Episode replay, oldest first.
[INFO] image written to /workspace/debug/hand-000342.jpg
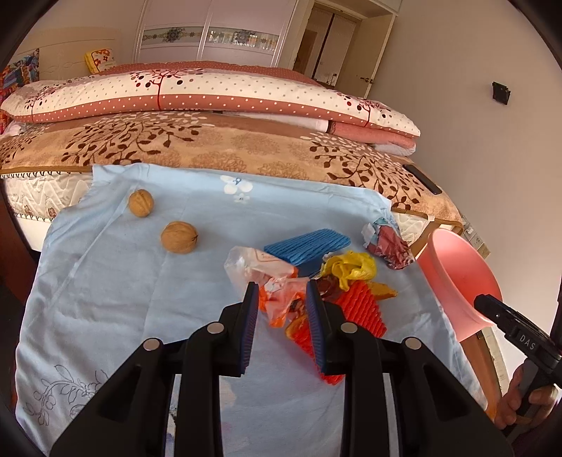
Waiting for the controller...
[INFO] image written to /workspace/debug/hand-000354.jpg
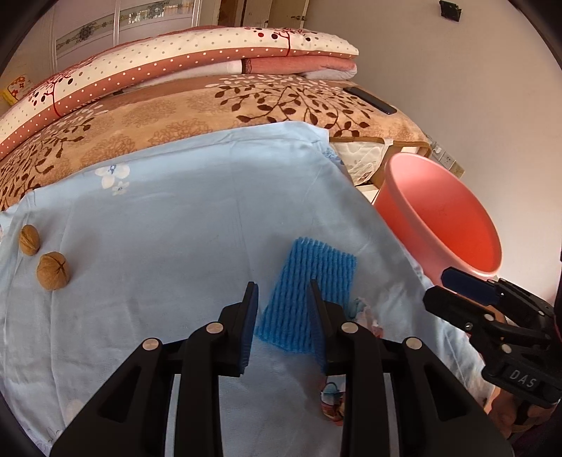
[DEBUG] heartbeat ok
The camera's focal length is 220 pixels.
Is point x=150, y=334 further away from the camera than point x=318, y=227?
No
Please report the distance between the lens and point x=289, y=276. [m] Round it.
0.16 m
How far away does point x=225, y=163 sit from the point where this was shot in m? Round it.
0.24 m
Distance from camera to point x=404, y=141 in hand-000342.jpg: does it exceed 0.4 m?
Yes
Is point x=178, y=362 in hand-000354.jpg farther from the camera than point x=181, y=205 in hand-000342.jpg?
No
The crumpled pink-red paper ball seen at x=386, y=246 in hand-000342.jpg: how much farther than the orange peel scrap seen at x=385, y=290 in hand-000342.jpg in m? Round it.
0.05 m
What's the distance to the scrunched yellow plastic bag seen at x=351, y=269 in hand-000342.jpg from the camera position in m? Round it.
0.19 m
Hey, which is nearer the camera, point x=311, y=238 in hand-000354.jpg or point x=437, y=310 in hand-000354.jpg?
Point x=437, y=310 in hand-000354.jpg
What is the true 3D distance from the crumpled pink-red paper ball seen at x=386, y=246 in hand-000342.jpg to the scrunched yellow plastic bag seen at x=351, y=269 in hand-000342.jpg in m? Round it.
0.12 m
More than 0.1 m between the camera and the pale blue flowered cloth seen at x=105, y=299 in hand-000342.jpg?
Yes
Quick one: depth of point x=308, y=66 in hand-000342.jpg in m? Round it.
2.65 m
